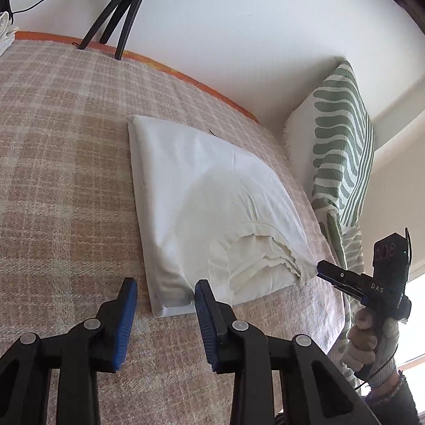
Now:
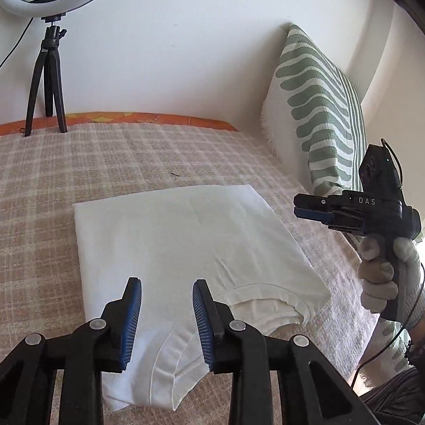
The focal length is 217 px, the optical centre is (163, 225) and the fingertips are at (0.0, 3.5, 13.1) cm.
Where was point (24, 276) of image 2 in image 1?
[61, 159]
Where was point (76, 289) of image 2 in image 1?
[116, 188]
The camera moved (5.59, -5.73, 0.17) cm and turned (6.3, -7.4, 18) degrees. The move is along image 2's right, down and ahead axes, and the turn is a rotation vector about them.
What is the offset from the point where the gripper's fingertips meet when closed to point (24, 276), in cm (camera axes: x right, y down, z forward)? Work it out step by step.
Same point in image 1: (61, 159)
Lens distortion: too large to triangulate
Depth by eye ≈ 16.4 cm
Right of the camera ≈ -12.6 cm
Down from the camera ≈ 4.6 cm
From the fingertips = (right, down, depth) - fingertips = (-12.6, 4.6, 16.4) - (0.0, 3.5, 13.1) = (-12.6, 1.1, 3.3) cm
Between the fingers? no
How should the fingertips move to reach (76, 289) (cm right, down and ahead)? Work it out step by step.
Same point in image 1: (116, 188)
Lens distortion: too large to triangulate
Depth by eye ≈ 17.2 cm
Right of the camera ≈ -7.6 cm
Down from the camera ≈ 5.6 cm
From the fingertips = (right, down, depth) - fingertips = (-7.6, 5.6, 17.2) - (0.0, 3.5, 13.1) = (-7.6, 2.1, 4.1) cm
Between the fingers? no
